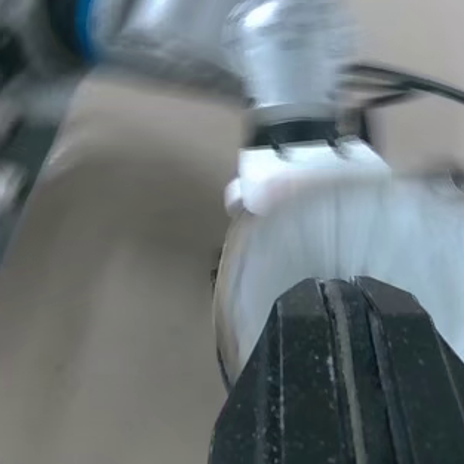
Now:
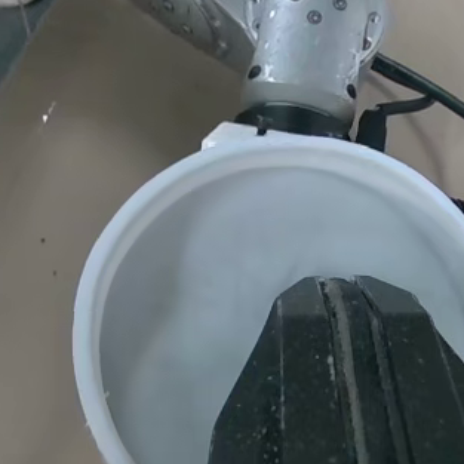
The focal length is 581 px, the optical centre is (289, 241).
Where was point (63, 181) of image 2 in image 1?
[70, 316]
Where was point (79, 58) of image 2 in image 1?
[66, 218]
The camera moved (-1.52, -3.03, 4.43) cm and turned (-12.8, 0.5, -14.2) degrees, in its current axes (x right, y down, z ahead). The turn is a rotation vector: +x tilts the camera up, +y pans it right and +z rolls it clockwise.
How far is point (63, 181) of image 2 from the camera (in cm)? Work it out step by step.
In image 1: (70, 316)
Lens distortion: small
Corrected for the turn = (70, 316) rotated by (12.8, -0.5, 14.2) degrees = (67, 130)
Parallax in y = 130 - 181 = -51 px
Pixels from centre = 130 - 241 = -111 px
Depth = (focal length * move down - pixels from centre * move ahead) / parallax = (581 * (-3.03) - (-111) * 4.43) / (-51) = (-1760.43 - (-491.73)) / (-51) = -1268.7 / (-51) = 24.9 cm
